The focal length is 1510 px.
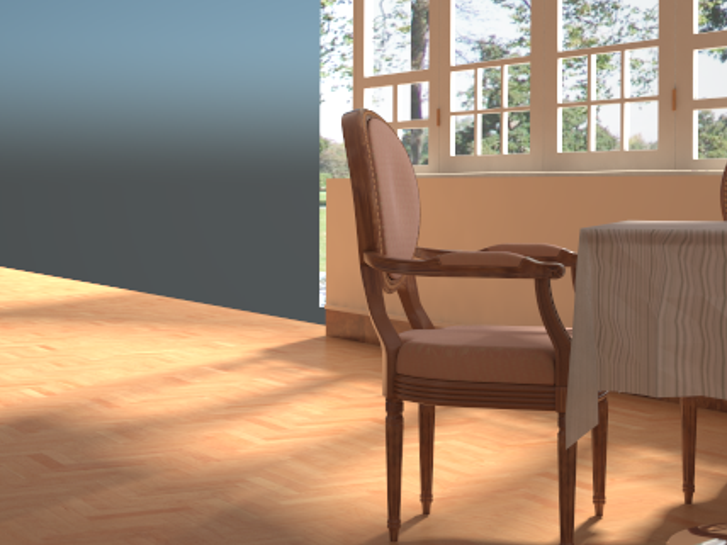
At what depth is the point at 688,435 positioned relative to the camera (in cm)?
360

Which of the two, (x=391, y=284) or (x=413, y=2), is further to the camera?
(x=413, y=2)

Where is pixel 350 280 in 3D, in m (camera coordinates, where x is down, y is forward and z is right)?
(0.04, 7.45, -0.06)

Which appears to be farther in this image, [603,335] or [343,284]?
[343,284]

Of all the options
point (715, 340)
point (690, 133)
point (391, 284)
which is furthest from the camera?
point (690, 133)

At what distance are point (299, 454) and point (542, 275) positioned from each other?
1.48 m

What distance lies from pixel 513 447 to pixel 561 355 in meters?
1.44

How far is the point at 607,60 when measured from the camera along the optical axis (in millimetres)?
5853

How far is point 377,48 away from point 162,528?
4.48m

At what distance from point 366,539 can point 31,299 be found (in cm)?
718

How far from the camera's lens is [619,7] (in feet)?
19.0

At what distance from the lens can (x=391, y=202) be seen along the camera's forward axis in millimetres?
3254

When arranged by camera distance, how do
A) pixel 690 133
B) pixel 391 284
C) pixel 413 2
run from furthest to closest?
pixel 413 2, pixel 690 133, pixel 391 284

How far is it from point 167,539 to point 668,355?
1170mm

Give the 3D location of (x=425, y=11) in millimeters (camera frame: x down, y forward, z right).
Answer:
(-1237, 7062, 294)

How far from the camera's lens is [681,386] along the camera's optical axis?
109 inches

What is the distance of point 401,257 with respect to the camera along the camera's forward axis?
11.0 ft

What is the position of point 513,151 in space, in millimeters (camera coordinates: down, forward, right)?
(-519, 6443, 646)

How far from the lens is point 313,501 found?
12.0 ft

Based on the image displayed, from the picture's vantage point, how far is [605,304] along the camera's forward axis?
2817mm

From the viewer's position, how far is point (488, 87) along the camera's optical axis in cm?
661

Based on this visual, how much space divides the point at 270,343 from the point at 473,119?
1.50 meters
